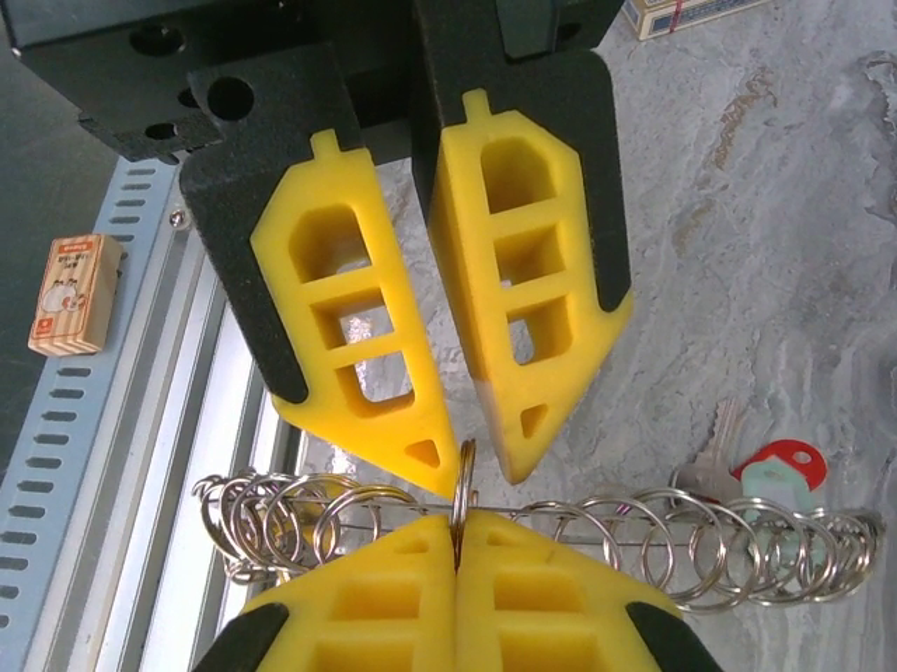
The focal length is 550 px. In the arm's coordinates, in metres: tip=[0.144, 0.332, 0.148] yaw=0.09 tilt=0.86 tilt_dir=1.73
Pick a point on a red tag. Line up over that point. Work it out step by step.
Red tag: at (792, 451)
Where the gripper would land: (483, 561)
Gap right in the image ≈ 0.122 m
Gap up in the image ≈ 0.036 m
Image right, in the arm's axes = (cos(yaw), sin(yaw)) = (cos(0.09), sin(0.09)) = (0.996, 0.090)
Image up, in the arm's axes = (-sin(yaw), cos(yaw)) = (-0.090, 0.996)
Move = gap right × image right + gap up × image up = 0.122 × (0.996, 0.090) + 0.036 × (-0.090, 0.996) = (0.118, 0.047) m
Goal = tip + move = (0.144, 0.332) + (0.118, 0.047) = (0.262, 0.379) m
Length of the move = √(0.118² + 0.047²) = 0.127 m
Lined up to begin with (within 0.02 m)? 0.127 ≥ 0.02, so no
